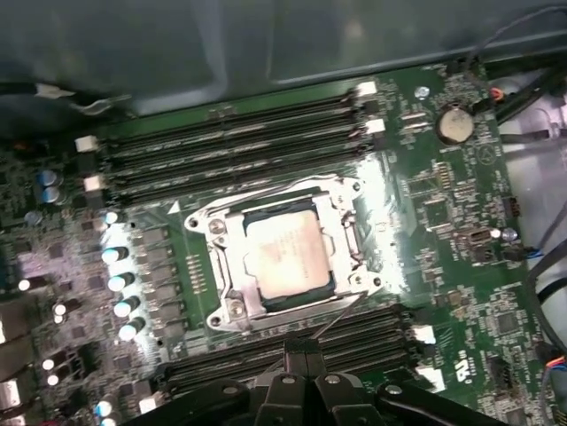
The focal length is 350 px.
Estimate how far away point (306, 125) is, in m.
0.198
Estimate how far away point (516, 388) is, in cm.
21.1
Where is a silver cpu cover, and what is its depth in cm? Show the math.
Location: (296, 250)
Edge pixels: (213, 270), (355, 236)
Apparent size = sqrt((355 - 213)**2 + (270 - 236)**2) = 146 px
Physical size ~ 8.1 cm
Distance from the camera = focal length * physical size / apparent size = 350 * 8.1 / 146 = 19.4 cm
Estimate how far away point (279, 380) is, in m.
0.111
